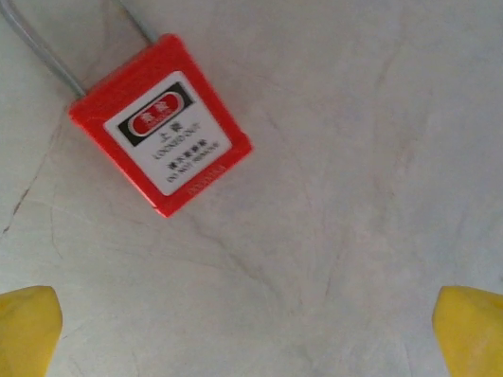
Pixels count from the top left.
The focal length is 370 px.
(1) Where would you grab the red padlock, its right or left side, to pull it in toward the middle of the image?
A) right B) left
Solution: A) right
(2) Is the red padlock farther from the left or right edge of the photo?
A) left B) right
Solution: B) right
